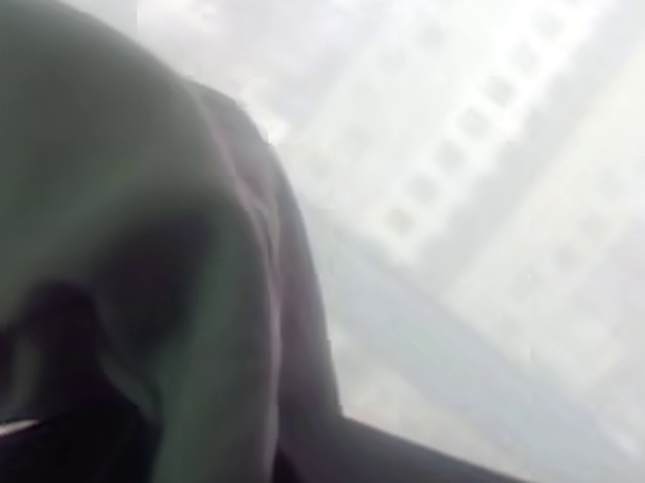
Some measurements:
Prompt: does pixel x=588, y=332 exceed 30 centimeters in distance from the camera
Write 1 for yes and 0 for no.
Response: 1

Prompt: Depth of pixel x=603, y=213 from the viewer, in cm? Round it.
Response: Maybe 52 centimeters.

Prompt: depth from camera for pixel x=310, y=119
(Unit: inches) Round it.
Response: Looks like 21 inches.

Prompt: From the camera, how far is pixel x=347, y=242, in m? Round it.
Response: It's about 0.56 meters away.

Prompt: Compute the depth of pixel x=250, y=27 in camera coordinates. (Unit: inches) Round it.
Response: Approximately 20 inches.

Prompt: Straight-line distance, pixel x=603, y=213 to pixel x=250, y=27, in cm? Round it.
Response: Just about 31 centimeters.

